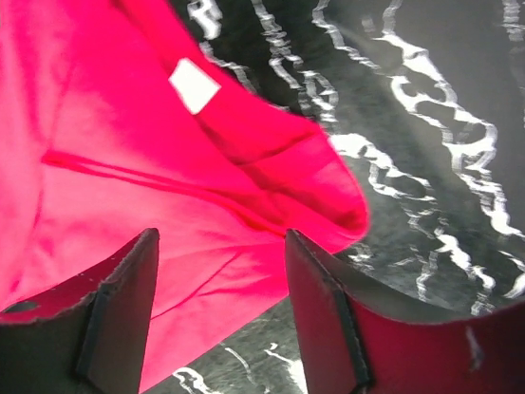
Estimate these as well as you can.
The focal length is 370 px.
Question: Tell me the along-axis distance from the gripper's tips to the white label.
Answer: 4.2 inches

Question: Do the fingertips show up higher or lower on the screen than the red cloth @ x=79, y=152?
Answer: Lower

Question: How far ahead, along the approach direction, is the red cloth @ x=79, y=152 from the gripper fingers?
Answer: 3.5 inches

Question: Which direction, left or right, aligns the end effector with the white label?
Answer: Left

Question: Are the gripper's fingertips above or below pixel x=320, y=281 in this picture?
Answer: Above

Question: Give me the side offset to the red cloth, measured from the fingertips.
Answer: 3.6 inches left

